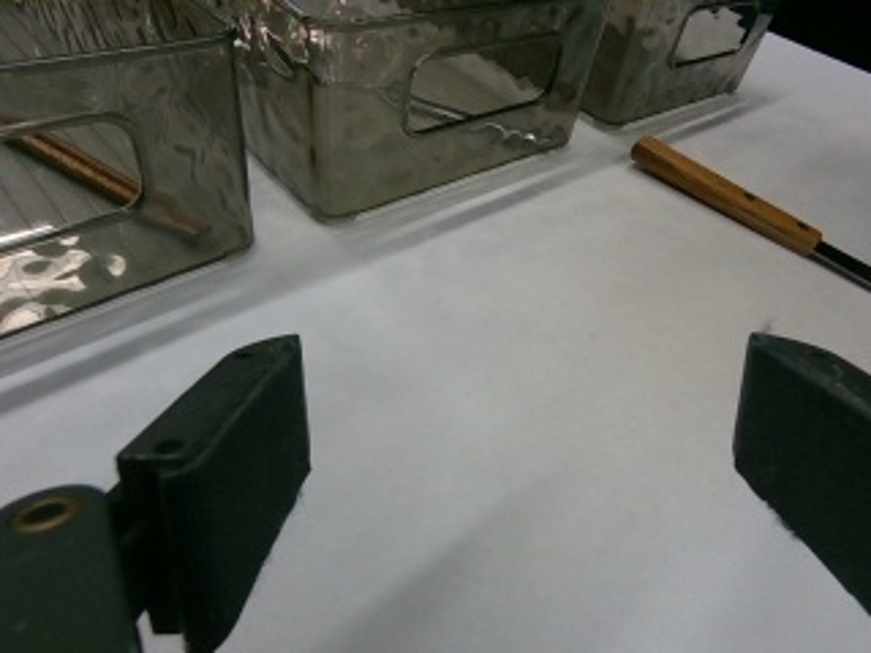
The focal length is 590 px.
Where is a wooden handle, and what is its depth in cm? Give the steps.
Position in the image: (662, 161)
Edges: (634, 145), (814, 246)
Apparent size = sqrt((814 - 634)^2 + (246 - 145)^2) = 206 px
Actual size: about 9.6 cm
Distance = focal length * actual size / apparent size = 590 * 9.6 / 206 = 27.5 cm
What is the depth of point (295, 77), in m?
0.198
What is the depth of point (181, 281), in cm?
19.7
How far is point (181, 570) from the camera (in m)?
0.063
